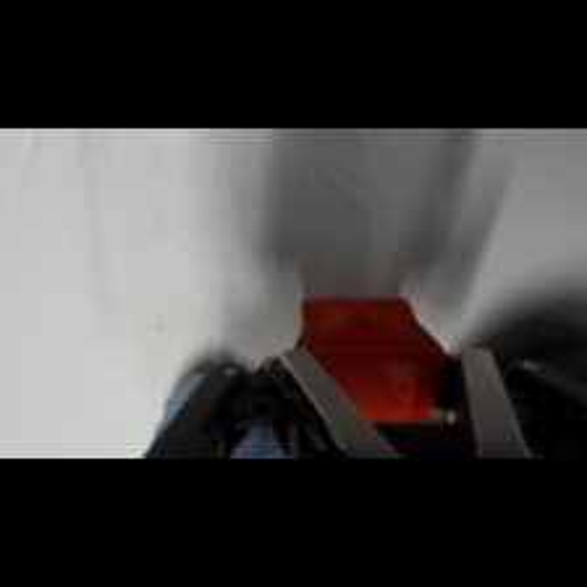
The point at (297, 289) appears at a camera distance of 19 centimetres.
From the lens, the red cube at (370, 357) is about 12 centimetres away.
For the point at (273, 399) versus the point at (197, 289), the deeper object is the point at (197, 289).
